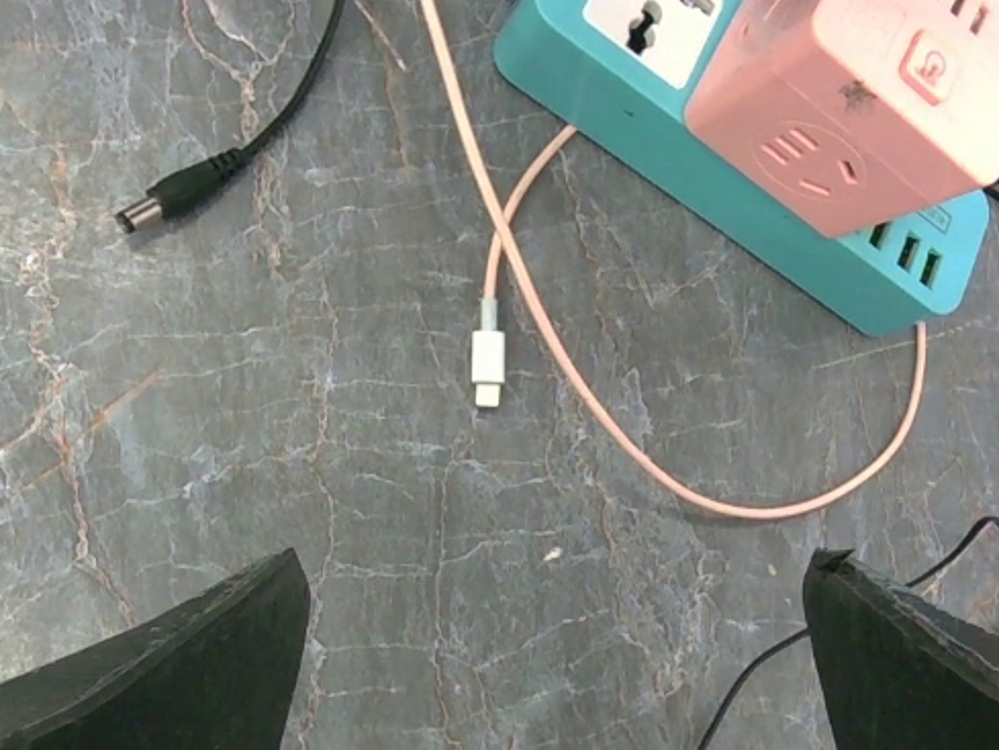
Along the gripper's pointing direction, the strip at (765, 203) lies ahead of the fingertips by 0.138m.
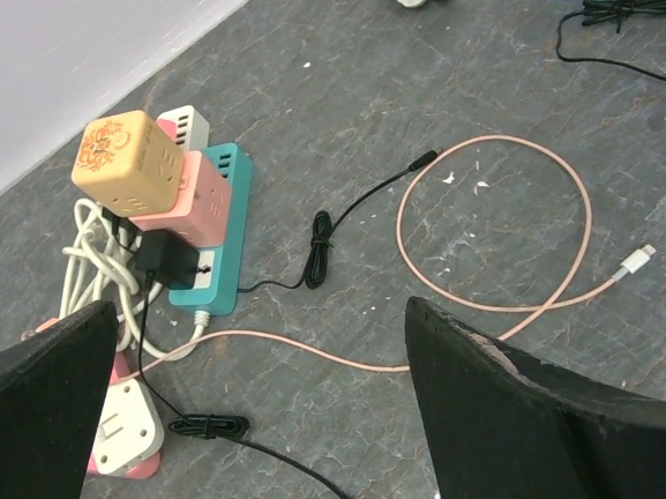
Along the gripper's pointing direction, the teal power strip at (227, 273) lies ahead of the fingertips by 0.177m.
